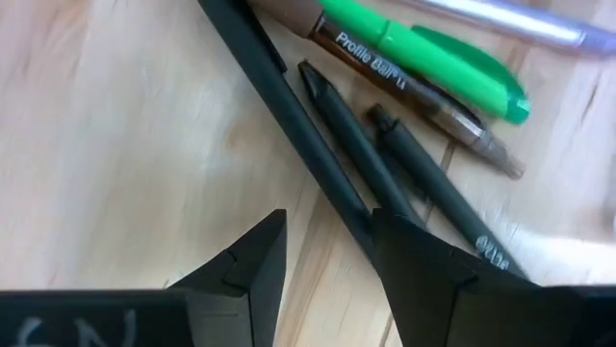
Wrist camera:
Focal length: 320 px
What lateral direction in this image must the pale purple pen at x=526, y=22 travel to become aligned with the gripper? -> left
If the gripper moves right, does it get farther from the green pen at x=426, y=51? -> no
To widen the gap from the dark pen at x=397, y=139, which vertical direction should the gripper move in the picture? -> down
